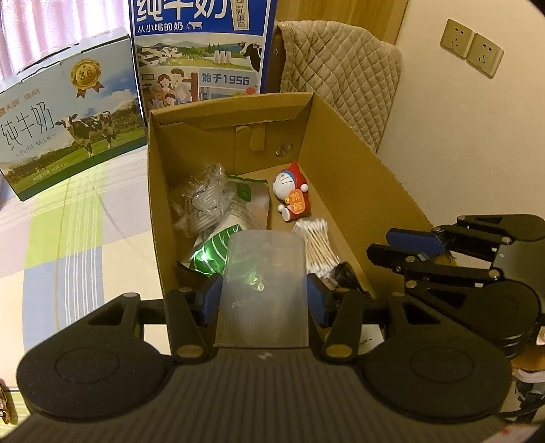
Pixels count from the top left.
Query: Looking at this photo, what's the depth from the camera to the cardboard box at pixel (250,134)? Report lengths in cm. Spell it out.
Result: thirty-three centimetres
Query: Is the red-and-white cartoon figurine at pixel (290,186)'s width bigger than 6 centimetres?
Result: no
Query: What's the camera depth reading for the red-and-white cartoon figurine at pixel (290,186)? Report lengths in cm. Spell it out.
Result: thirty-two centimetres
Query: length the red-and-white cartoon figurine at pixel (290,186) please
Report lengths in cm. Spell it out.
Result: seven centimetres
